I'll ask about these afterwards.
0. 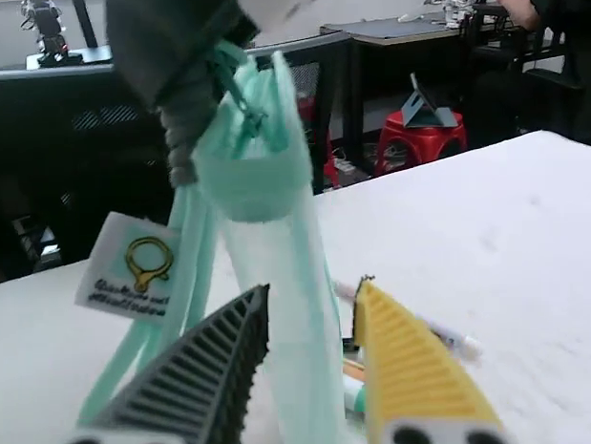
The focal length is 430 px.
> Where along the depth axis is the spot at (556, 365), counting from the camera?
12.1 inches
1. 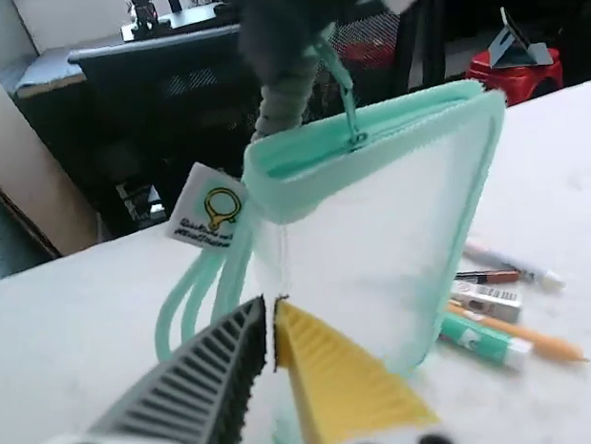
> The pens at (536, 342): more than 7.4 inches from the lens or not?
yes
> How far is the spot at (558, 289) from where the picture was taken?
12.7 inches
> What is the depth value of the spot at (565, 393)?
10.3 inches
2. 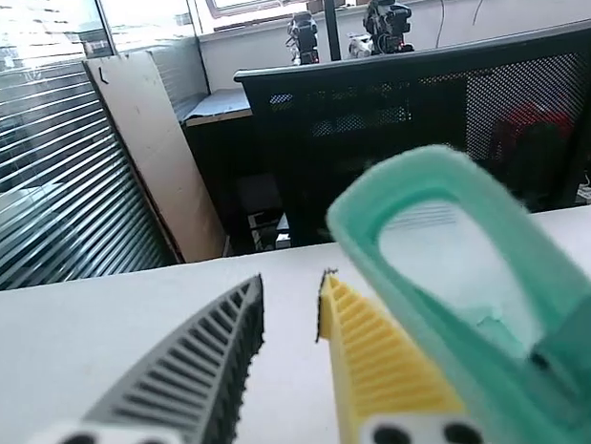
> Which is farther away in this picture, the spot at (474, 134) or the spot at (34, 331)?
the spot at (474, 134)
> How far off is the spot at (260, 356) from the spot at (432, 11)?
73.6 inches
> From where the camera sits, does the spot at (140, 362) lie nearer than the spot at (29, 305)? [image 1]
yes
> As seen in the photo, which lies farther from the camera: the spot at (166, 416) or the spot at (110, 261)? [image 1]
the spot at (110, 261)
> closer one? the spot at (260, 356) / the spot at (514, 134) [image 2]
the spot at (260, 356)
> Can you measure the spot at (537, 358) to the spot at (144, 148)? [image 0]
19.0 inches
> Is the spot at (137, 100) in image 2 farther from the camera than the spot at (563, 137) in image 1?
yes
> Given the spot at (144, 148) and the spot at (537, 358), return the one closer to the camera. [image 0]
the spot at (537, 358)
